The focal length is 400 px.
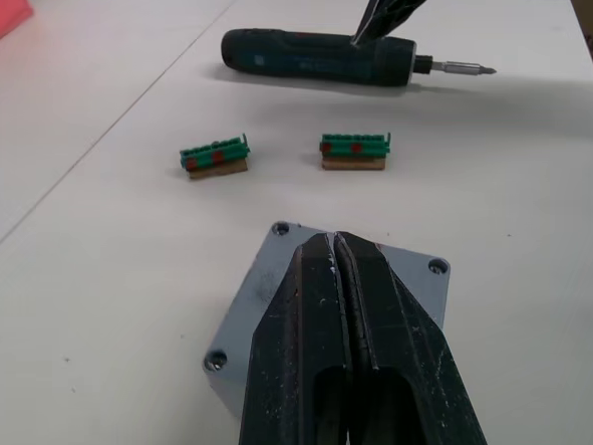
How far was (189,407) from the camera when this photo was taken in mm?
173

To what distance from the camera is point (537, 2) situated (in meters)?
0.467

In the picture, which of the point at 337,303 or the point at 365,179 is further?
the point at 365,179

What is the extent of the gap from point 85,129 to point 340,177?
0.217 m

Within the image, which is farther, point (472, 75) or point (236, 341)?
point (472, 75)

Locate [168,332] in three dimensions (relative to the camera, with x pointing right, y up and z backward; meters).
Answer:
(-0.065, -0.055, -0.197)

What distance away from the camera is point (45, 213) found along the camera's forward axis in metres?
0.260

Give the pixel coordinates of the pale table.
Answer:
(93, 277)

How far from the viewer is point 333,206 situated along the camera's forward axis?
25.0cm

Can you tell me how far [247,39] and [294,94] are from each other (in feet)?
0.210

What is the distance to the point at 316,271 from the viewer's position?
73mm

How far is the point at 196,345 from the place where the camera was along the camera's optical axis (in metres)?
0.192

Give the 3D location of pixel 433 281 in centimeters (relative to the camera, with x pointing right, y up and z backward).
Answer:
(5.0, -2.2, -14.5)

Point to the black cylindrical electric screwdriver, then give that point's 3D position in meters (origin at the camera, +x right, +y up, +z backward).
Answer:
(318, 57), at (0.018, 0.138, -0.326)

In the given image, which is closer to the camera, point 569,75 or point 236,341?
point 236,341

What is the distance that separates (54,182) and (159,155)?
0.251ft

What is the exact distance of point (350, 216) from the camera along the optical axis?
0.244 metres

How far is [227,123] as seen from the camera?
1.032ft
